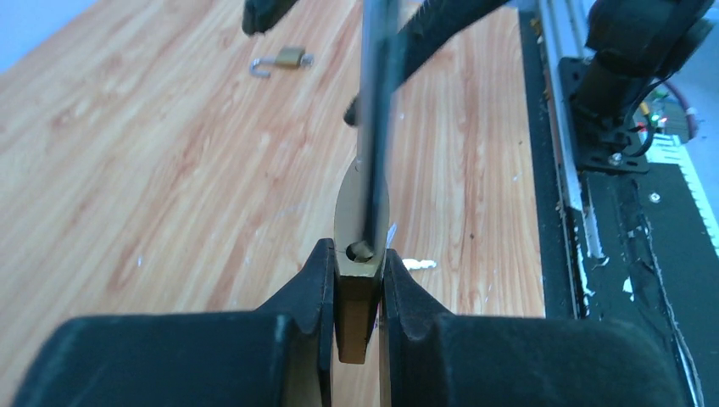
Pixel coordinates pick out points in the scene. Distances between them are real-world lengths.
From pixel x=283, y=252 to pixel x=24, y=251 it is 9.5 inches.
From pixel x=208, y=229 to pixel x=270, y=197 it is 2.6 inches.
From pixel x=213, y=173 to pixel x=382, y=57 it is 14.3 inches.
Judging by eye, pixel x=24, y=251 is 13.2 inches from the camera.
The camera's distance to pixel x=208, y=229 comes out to 13.6 inches.
